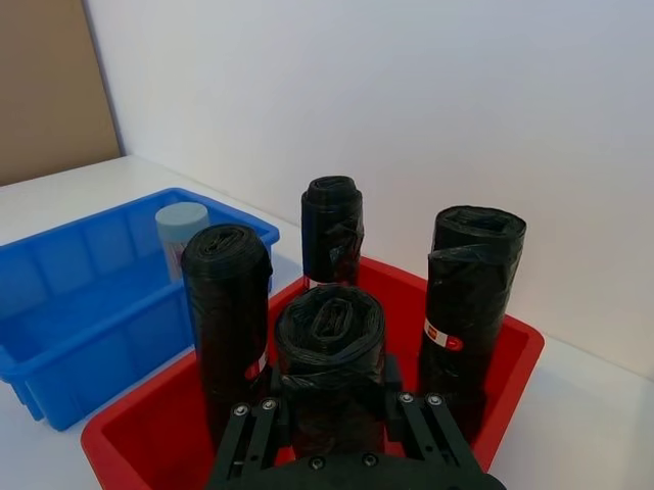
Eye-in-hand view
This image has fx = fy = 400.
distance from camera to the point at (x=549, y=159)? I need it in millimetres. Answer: The distance between the lens and the point at (x=549, y=159) is 319 millimetres.
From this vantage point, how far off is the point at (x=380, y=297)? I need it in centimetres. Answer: From where the picture was taken, the point at (x=380, y=297) is about 35.1 centimetres away.
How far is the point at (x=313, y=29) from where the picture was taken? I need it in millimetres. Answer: Along the camera's viewing axis, the point at (x=313, y=29) is 410 millimetres out.
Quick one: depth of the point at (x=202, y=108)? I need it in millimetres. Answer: The camera sees the point at (x=202, y=108) at a depth of 578 millimetres.
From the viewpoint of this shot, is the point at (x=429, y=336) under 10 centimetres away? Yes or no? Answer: No
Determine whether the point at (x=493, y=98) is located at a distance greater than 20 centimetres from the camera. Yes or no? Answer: Yes
